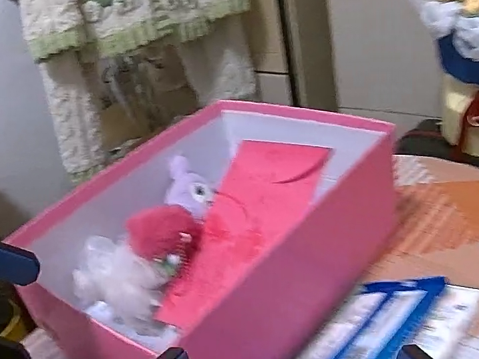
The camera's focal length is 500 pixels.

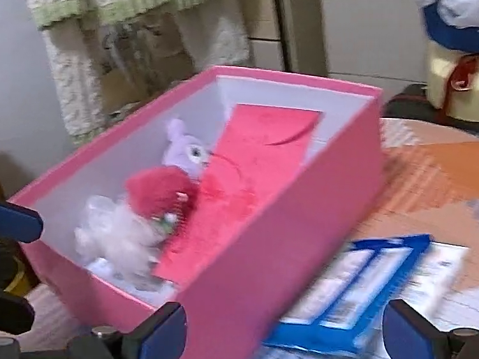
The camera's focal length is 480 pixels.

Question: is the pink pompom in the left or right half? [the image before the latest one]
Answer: left

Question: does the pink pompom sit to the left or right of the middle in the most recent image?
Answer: left

